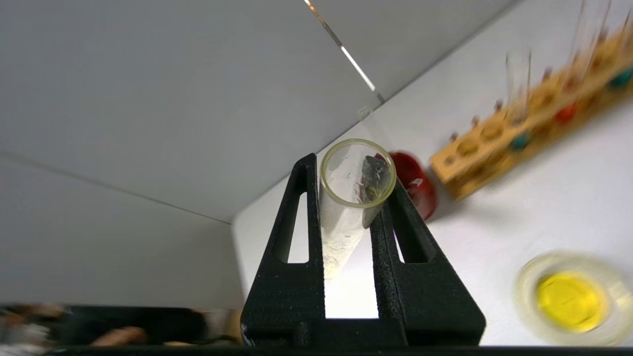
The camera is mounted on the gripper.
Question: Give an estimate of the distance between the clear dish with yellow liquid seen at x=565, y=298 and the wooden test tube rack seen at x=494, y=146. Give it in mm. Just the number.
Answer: 177

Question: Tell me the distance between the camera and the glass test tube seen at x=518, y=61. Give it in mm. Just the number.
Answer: 449

